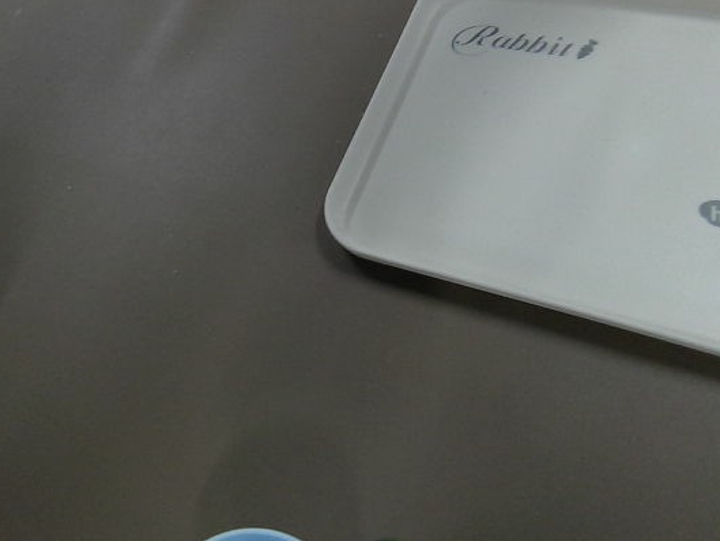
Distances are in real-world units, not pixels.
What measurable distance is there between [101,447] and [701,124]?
369 millimetres

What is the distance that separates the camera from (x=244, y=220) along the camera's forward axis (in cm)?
38.1

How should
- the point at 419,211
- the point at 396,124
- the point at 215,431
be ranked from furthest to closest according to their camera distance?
1. the point at 396,124
2. the point at 419,211
3. the point at 215,431

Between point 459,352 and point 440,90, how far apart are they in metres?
0.17

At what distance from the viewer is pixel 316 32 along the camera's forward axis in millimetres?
439

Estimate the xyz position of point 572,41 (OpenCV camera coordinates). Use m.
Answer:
(0.131, -0.141, 0.390)

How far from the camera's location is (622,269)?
1.054 ft

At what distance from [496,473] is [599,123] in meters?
0.20

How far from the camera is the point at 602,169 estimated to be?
0.35 m

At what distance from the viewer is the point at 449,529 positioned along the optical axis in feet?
0.93

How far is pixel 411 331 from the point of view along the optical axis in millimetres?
329

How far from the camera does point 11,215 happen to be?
16.54 inches

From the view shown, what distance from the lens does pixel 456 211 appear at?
35.4 centimetres

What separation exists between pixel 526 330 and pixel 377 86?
182 millimetres

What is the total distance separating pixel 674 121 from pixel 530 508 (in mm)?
223

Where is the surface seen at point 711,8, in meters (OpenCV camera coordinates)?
(0.208, -0.155, 0.376)

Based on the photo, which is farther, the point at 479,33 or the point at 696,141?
the point at 479,33

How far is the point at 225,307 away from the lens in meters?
0.36

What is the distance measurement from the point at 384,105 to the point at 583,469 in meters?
0.24

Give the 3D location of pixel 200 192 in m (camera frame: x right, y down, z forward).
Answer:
(-0.101, -0.049, 0.396)

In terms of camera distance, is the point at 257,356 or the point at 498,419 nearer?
the point at 498,419

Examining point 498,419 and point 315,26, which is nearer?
point 498,419

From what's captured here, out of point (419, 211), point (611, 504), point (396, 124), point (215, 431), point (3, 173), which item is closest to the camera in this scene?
point (611, 504)
